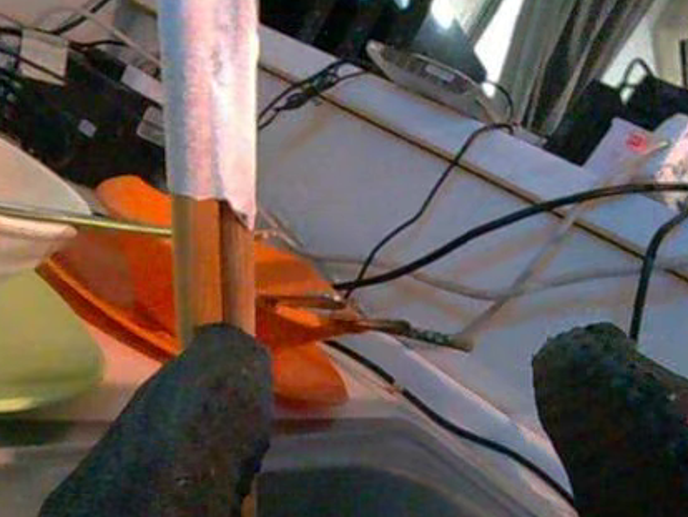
Between the surface at column 444, row 339 and the surface at column 97, row 105, how far is it in inches? Just the number.
19.0
In this picture, how far from the camera is the surface at column 619, row 85 in inches? Just the number.
23.5
Which is closer to where the photo was taken from, the surface at column 675, row 421 or the surface at column 294, row 401?
surface at column 675, row 421
What's the depth of the surface at column 188, row 122 in this frame in inches? Just the number.
3.9
